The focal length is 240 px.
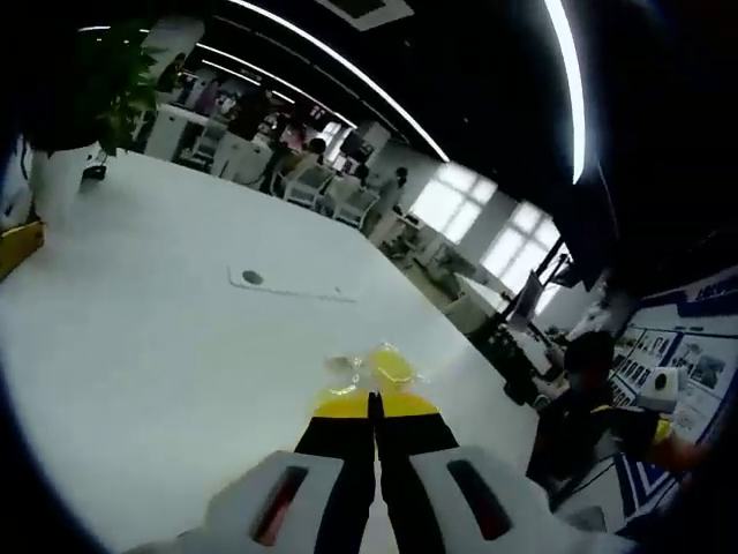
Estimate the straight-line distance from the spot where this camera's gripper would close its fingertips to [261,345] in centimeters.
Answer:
23.5

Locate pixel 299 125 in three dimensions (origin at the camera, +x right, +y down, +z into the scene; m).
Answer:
(-1.053, -2.135, 2.853)

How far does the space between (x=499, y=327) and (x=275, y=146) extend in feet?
10.47

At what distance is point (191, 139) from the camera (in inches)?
76.02

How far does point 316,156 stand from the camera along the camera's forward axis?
8.054ft

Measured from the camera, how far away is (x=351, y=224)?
3.32m

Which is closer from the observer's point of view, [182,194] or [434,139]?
[182,194]

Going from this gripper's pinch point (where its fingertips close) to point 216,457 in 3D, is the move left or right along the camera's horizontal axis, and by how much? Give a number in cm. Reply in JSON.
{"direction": "left", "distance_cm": 14.1}

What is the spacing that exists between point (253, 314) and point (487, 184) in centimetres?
574.5

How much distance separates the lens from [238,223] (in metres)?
0.54

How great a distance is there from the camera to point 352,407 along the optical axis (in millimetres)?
93

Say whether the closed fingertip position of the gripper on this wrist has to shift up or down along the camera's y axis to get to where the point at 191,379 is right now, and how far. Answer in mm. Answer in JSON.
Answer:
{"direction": "down", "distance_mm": 58}

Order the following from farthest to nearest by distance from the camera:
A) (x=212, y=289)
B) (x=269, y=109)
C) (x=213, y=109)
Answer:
(x=213, y=109)
(x=269, y=109)
(x=212, y=289)

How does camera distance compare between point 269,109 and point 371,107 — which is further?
point 371,107

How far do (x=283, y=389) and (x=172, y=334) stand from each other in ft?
0.51

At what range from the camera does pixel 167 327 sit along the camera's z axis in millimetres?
213

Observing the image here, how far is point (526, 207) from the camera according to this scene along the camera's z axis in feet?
14.15

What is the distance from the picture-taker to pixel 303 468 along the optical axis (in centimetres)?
4.9

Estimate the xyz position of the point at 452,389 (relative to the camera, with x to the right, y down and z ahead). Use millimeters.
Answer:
(172, 246, 477)

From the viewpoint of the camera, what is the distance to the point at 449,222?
5301 mm

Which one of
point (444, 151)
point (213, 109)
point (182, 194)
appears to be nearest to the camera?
point (182, 194)

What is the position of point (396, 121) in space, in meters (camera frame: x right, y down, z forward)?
(0.550, -3.863, 5.204)

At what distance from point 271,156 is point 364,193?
1.33 metres

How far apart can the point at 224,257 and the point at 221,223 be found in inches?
5.96

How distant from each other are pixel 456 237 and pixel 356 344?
517.8 centimetres

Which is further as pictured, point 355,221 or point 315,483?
point 355,221

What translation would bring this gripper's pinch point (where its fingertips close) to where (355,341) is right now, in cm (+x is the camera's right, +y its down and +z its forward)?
(-3.2, 6.9, 32.1)
